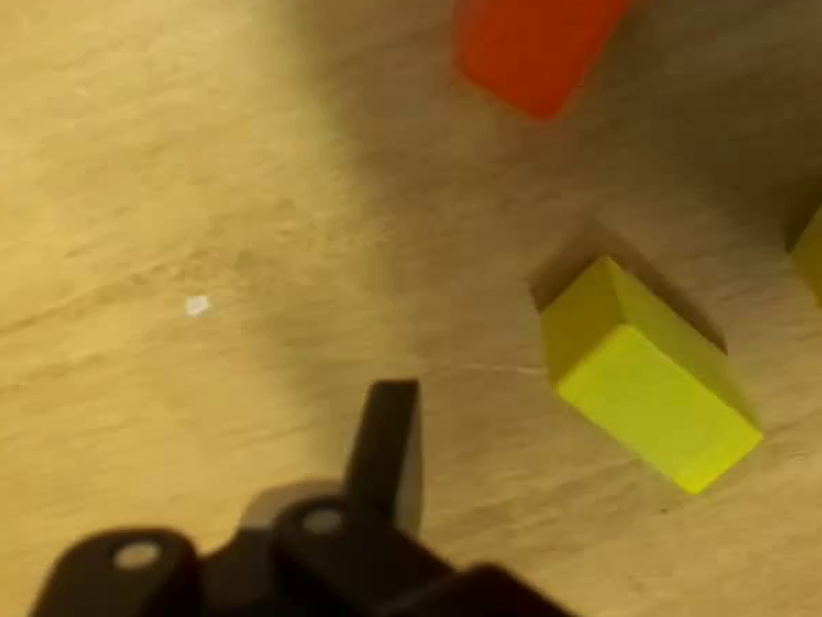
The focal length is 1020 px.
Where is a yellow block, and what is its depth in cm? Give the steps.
Pixel: (637, 368)
Endpoints: (554, 300), (740, 458)
Apparent size = √((740 - 554)² + (458 - 300)²) = 244 px
Actual size ≈ 4.4 cm
Distance from the camera = focal length · actual size / apparent size = 1020 · 4.4 / 244 = 18.4 cm
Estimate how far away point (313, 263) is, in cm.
18.9
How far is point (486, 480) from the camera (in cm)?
21.7
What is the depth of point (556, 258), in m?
0.192
